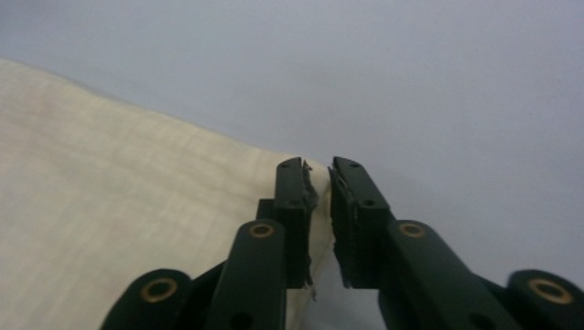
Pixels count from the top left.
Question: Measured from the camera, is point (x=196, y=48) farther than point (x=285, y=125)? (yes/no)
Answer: Yes

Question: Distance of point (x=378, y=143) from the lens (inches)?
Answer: Roughly 5.6 inches.

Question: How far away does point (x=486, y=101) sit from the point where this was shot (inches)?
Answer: Roughly 5.9 inches.

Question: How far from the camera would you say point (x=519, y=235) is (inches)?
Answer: It's 4.7 inches away.

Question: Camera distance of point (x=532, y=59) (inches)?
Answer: Point (x=532, y=59) sits about 6.3 inches away.

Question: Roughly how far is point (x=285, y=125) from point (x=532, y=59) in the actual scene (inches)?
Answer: Around 5.4 inches, point to point.

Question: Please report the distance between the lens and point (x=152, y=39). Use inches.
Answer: Close to 7.3 inches.

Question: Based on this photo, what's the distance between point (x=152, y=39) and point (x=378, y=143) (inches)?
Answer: Roughly 6.0 inches.

